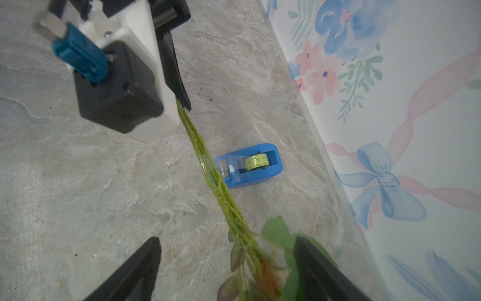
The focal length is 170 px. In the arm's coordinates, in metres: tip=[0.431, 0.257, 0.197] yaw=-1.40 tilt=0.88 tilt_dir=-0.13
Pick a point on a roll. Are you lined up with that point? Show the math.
Roll: pixel (256, 161)
Going straight down, the gripper lands at: (189, 229)
Gap right in the image ≈ 0.086 m
Gap up in the image ≈ 0.093 m
Image right, in the arm's axes = (cos(yaw), sin(yaw)) = (cos(-1.40), sin(-1.40)) = (0.170, -0.985)
Image up, in the arm's axes = (-sin(yaw), cos(yaw)) = (0.985, 0.170)
Move = gap right × image right + gap up × image up = 0.086 × (0.170, -0.985) + 0.093 × (0.985, 0.170) = (0.106, -0.069) m
New position = tip + move = (0.431, 0.257) + (0.106, -0.069) = (0.537, 0.188) m
Length of the move = √(0.106² + (-0.069)²) = 0.126 m
Lined up (within 0.02 m)? 0.126 ≥ 0.02, so no
